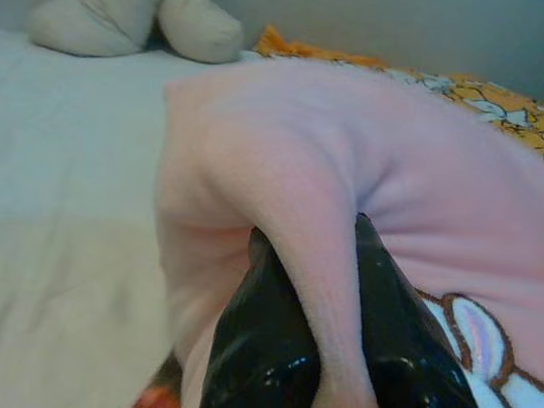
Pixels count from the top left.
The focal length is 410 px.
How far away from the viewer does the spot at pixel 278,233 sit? 6.6 cm
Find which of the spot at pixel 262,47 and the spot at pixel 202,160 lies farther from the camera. the spot at pixel 262,47
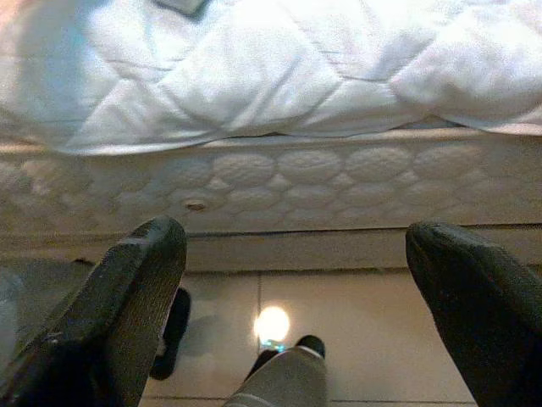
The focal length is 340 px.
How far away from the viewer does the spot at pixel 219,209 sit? 44.2 cm
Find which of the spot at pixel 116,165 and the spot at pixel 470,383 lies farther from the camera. the spot at pixel 116,165
